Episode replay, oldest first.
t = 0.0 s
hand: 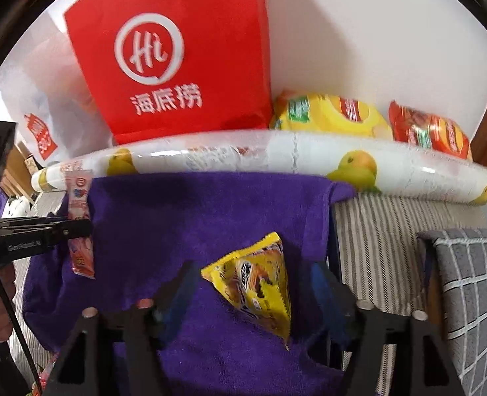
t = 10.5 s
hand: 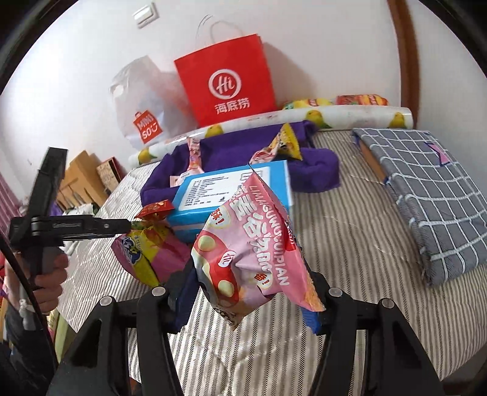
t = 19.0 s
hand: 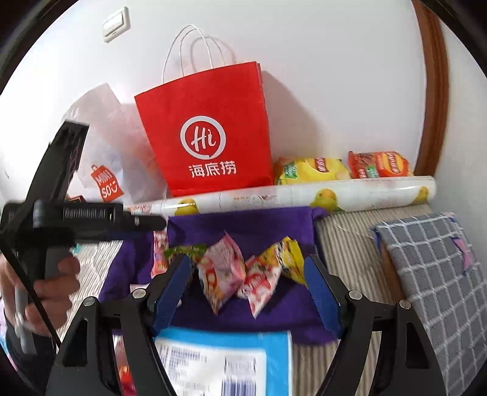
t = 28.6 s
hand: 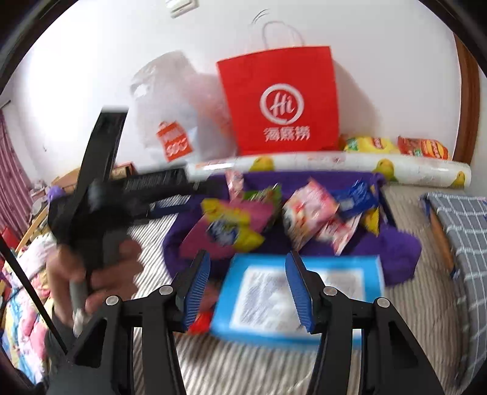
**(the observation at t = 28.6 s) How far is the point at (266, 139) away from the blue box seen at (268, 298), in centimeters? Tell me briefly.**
Approximately 33.1 centimeters.

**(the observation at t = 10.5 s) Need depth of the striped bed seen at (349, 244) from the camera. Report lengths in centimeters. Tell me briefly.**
It's 19.5 centimeters away.

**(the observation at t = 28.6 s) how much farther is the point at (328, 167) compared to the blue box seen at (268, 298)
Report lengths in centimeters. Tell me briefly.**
The point at (328, 167) is farther by 17.4 centimeters.

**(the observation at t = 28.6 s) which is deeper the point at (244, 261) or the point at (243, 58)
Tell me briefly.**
The point at (243, 58), by depth.

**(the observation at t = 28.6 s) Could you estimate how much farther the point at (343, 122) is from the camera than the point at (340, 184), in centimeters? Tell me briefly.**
Around 8.9 centimeters, I think.

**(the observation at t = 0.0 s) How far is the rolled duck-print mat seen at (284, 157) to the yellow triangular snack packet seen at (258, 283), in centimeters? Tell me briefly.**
Looks like 11.1 centimeters.

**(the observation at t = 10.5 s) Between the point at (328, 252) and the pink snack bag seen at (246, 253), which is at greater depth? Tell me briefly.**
The point at (328, 252) sits farther back.

